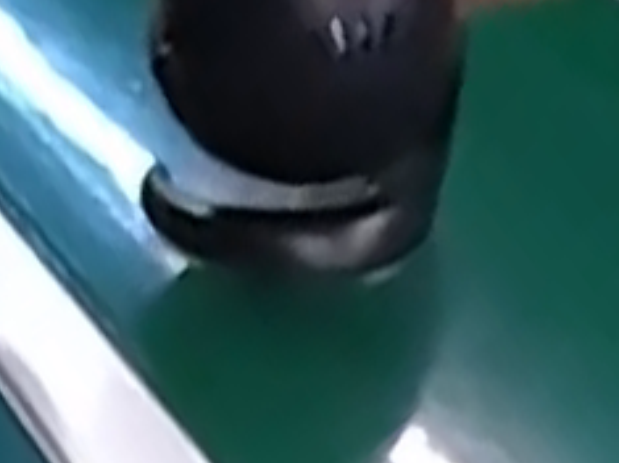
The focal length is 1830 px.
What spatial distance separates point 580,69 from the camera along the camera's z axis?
1049mm

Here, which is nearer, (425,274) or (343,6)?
(343,6)

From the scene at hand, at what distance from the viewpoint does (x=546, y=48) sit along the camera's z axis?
105.2 cm

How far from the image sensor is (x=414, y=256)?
73.5 centimetres

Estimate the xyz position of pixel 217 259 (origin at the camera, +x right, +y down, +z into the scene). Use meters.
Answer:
(-0.035, 0.011, 0.708)

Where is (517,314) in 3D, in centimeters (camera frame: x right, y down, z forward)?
(7.9, 3.2, 69.4)

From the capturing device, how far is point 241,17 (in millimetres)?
670

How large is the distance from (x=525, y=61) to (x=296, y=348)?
1.186ft

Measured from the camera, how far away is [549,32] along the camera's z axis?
1070 mm

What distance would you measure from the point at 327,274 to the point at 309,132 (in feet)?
0.184

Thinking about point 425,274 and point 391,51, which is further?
point 425,274

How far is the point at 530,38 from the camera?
3.457ft

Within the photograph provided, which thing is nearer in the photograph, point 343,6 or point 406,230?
point 343,6

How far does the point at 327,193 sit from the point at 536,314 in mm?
96

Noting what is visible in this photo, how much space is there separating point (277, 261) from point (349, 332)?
0.051m

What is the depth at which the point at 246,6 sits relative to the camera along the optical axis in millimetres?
669

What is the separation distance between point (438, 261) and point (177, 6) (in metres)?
0.151

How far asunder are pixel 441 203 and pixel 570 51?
1.115ft

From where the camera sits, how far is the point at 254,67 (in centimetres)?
67.9

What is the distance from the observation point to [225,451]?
0.752 meters

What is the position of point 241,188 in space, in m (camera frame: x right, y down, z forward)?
(-0.027, -0.017, 0.725)
